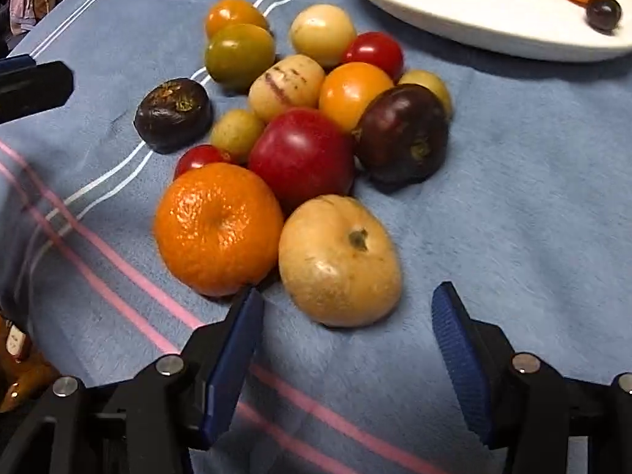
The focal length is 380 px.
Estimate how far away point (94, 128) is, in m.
0.207
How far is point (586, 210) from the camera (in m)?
0.143
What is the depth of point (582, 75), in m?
0.186
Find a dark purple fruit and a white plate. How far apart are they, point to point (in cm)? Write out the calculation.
Dark purple fruit: pixel (402, 131), depth ≈ 13.5 cm
White plate: pixel (508, 10), depth ≈ 22.8 cm
Gap across the image ≈ 14.4 cm
Depth gap = 22.8 - 13.5 = 9.3 cm
Straight-line distance = √(gap across the image² + depth gap²) = √(14.4² + 9.3²) = 17.1 cm
